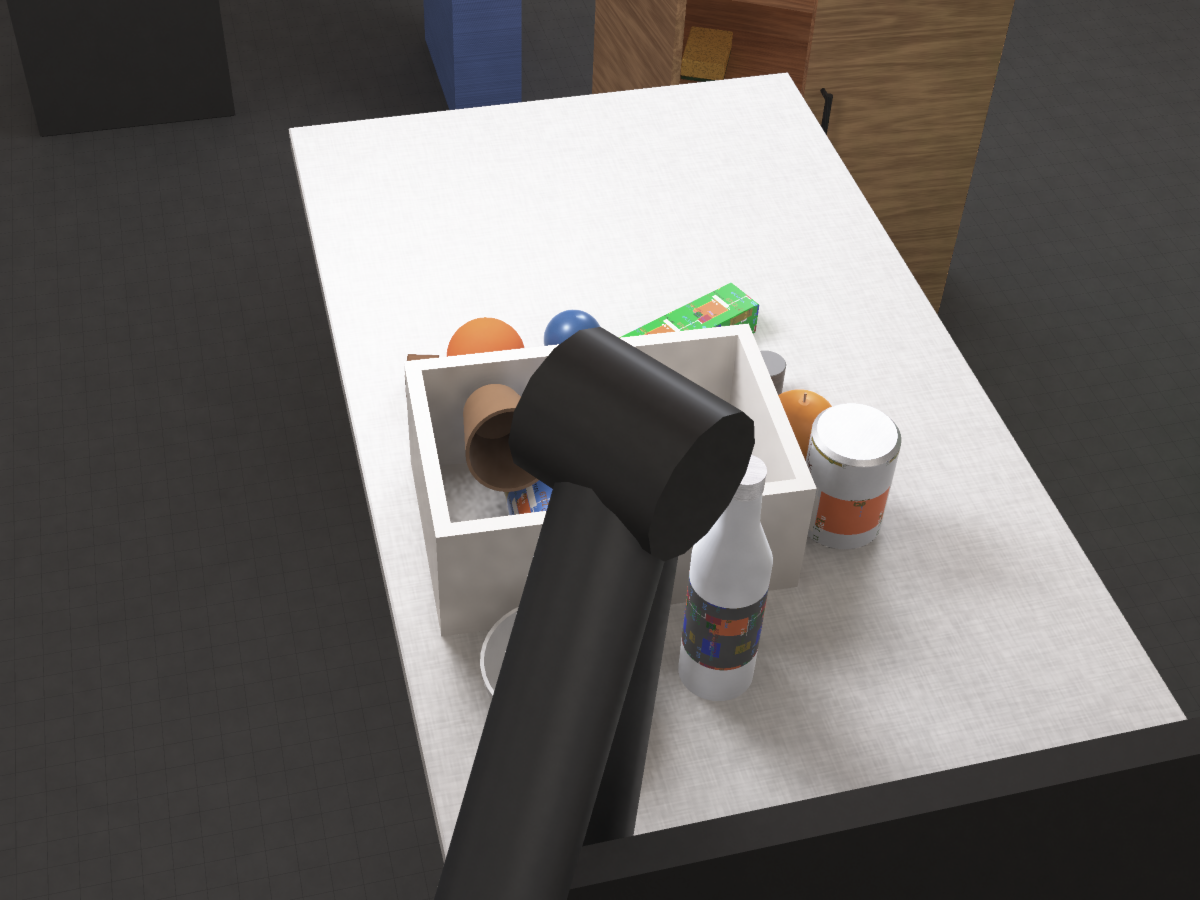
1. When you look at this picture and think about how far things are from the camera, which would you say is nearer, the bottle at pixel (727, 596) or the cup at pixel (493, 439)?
the bottle
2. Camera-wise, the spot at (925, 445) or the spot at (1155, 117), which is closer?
the spot at (925, 445)
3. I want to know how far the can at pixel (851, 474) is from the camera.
1.30 m
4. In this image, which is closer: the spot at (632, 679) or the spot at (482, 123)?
the spot at (632, 679)
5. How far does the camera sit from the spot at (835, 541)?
1.36 m
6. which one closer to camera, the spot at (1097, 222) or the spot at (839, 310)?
the spot at (839, 310)
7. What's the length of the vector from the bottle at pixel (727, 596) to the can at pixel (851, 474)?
0.20 m
